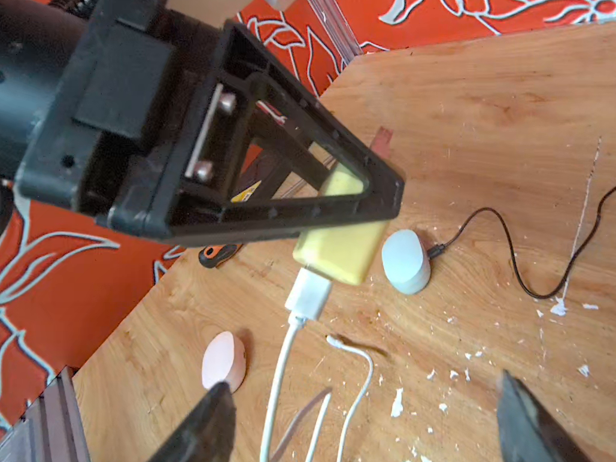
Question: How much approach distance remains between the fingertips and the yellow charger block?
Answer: That'd be 62 mm.

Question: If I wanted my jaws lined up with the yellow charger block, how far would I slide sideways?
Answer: I'd say 14 mm left.

